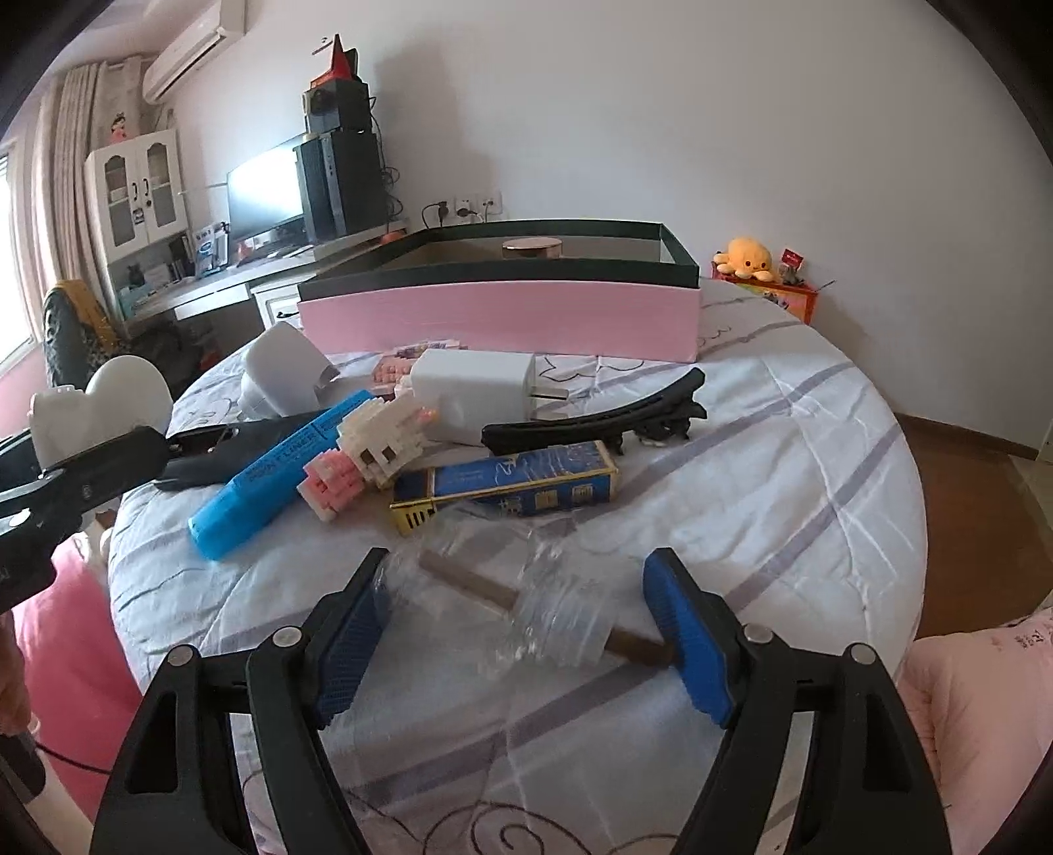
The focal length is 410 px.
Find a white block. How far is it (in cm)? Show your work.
Position in the image: (477, 390)
Opposite edges: (468, 444), (473, 351)
Span in the image = sqrt((473 - 468)^2 + (444 - 351)^2) = 93 px
Actual span: about 3.9 cm
Distance from the camera = focal length * actual span / span in the image = 410 * 3.9 / 93 = 17.2 cm
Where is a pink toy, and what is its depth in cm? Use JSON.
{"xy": [330, 485], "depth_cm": 12.6}
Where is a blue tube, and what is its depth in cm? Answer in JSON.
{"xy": [257, 494], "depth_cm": 13.2}
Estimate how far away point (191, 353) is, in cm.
145.0
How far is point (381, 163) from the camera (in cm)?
111.0
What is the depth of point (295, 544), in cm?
12.9
